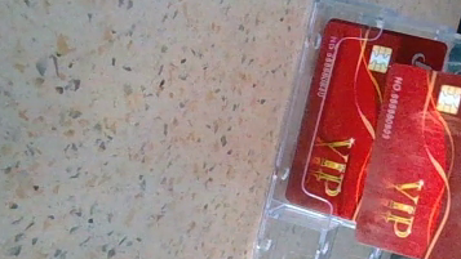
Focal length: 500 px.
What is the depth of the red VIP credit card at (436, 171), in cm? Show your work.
Real span ≈ 8.2 cm
Opposite edges: (417, 258), (458, 76)
Span in the image = √((458 - 417)² + (258 - 76)²) = 187 px
Depth = focal length · real span / span in the image = 500 · 8.2 / 187 = 21.9 cm
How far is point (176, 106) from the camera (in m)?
0.15
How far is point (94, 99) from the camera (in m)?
0.12
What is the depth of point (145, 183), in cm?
14.9
